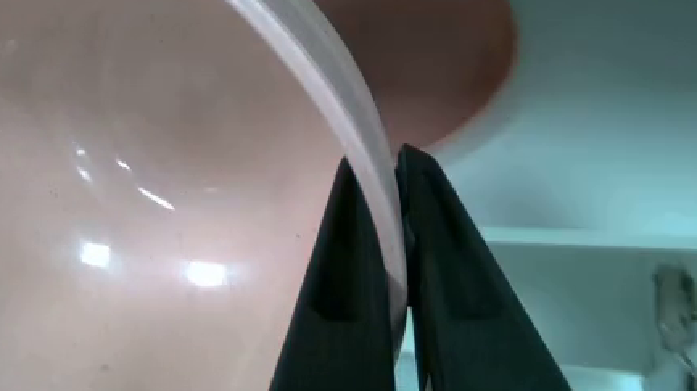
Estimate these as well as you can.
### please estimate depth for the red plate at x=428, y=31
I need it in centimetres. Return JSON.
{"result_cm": 30.4}

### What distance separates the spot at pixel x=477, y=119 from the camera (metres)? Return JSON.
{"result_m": 0.264}

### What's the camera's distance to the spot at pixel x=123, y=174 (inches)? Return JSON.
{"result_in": 6.4}

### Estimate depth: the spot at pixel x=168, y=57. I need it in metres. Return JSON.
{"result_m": 0.138}

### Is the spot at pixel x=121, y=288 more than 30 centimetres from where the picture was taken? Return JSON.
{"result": false}

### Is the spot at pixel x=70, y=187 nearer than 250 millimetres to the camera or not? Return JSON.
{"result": true}

